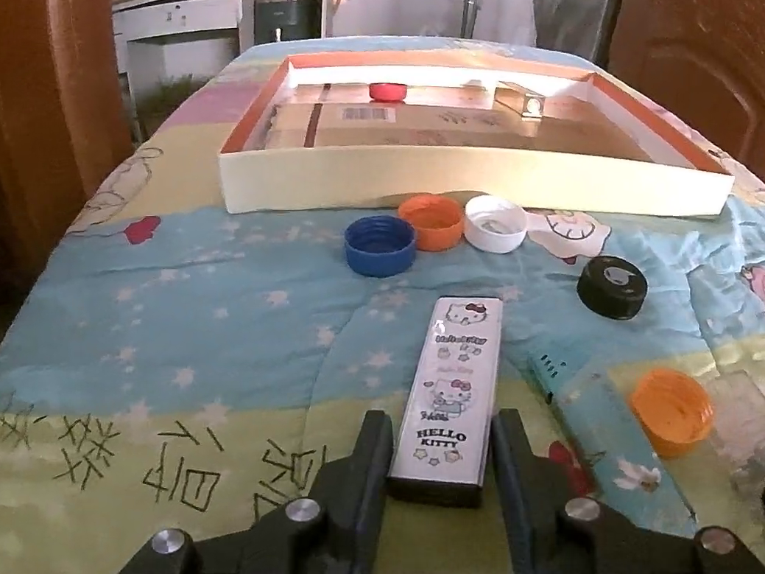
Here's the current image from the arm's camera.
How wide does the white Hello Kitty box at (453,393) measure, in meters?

0.025 meters

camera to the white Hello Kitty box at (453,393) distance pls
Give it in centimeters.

13.0 centimeters

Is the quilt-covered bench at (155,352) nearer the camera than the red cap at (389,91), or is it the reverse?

the quilt-covered bench

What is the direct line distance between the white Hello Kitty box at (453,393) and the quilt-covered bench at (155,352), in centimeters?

10.7 centimeters

